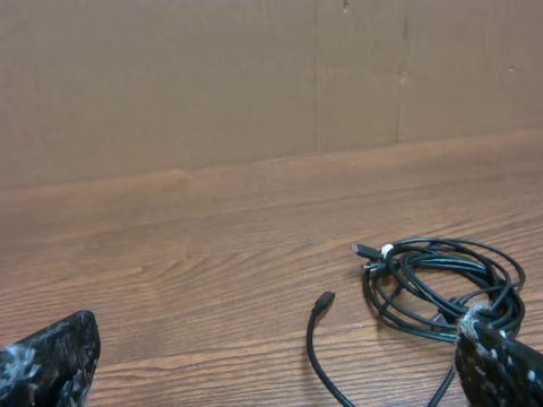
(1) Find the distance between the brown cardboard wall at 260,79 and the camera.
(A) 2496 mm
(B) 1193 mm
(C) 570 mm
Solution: C
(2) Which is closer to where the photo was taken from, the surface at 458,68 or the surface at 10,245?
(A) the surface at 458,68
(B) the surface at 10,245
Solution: B
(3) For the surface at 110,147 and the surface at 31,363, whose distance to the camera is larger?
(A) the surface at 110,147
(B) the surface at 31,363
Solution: A
